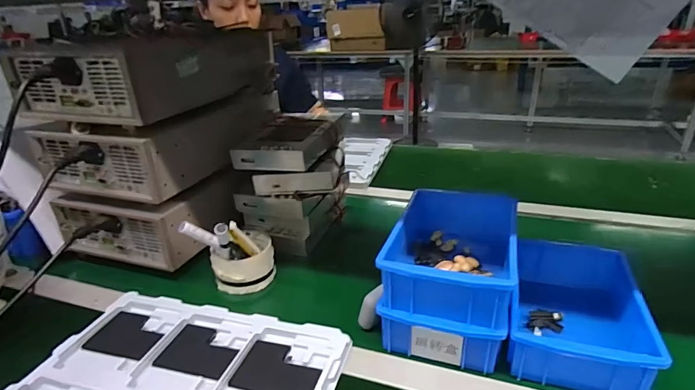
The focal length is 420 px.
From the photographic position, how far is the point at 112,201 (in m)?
0.60

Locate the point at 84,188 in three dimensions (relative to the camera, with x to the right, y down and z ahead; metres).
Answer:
(-0.382, -0.008, 0.612)

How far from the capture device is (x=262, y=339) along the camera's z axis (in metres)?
0.48

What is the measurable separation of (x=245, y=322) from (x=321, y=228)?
0.867ft

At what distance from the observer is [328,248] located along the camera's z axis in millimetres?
689

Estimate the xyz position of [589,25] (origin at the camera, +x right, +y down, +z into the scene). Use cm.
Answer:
(35.8, -24.9, 63.2)

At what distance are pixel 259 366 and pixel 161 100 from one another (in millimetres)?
353

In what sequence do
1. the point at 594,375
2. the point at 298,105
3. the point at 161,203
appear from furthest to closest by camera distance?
the point at 298,105
the point at 161,203
the point at 594,375

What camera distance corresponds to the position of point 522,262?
1.896ft

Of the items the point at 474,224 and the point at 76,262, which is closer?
the point at 474,224

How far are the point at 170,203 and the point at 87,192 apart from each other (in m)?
0.12

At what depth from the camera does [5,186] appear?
638 millimetres

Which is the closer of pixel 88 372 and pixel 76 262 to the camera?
pixel 88 372

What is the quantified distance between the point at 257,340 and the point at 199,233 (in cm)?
16.1

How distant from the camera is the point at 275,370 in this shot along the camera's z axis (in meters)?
0.45

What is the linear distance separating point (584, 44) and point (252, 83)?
52.6 cm

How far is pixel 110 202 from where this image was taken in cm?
60.3

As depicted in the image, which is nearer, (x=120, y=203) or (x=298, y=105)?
(x=120, y=203)

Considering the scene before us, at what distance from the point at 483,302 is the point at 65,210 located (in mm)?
613

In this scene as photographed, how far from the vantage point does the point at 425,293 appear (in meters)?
0.41

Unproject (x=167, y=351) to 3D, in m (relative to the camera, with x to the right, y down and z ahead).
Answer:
(-0.206, 0.180, 0.473)

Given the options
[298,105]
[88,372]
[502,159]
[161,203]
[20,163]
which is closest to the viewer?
[88,372]

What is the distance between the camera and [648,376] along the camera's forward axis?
37.6 centimetres
